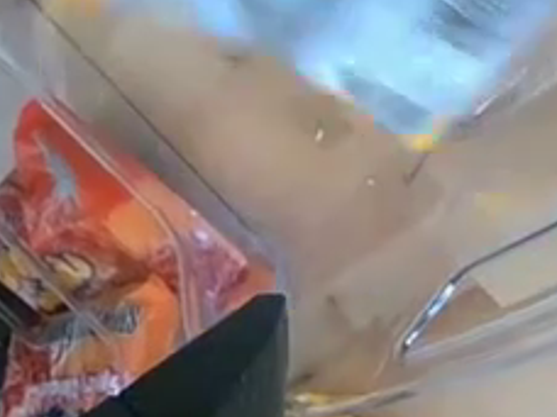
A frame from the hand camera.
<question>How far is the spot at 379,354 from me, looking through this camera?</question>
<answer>35.3 cm</answer>
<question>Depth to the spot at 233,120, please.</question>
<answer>31.5 cm</answer>
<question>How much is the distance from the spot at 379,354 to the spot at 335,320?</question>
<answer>2.5 cm</answer>
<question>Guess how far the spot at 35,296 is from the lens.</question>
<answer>41.7 cm</answer>
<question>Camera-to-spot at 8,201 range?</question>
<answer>37.2 cm</answer>
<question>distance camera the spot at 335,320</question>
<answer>35.6 cm</answer>
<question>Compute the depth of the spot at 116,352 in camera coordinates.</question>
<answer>32.0 cm</answer>
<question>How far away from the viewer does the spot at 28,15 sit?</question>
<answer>34.9 cm</answer>
